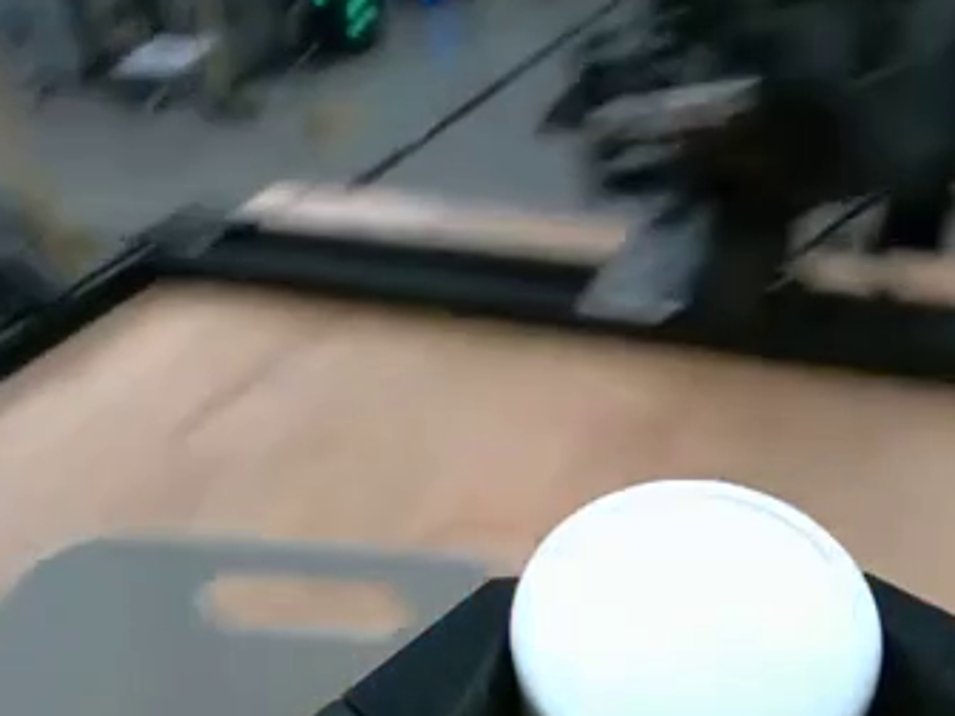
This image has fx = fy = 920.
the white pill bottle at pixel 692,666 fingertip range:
28 millimeters
